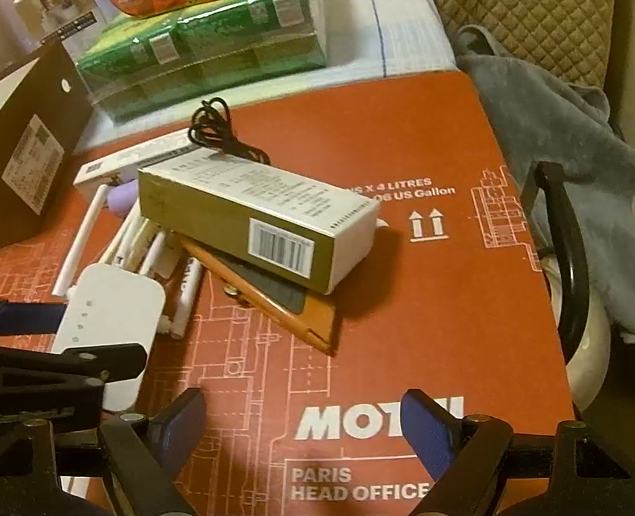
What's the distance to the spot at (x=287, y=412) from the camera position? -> 224 millimetres
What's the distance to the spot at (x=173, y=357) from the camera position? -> 262 millimetres
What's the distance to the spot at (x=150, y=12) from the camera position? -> 407 millimetres
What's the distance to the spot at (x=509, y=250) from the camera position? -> 251 millimetres
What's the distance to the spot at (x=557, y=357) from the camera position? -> 204 millimetres
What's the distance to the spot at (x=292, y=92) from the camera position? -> 412 millimetres
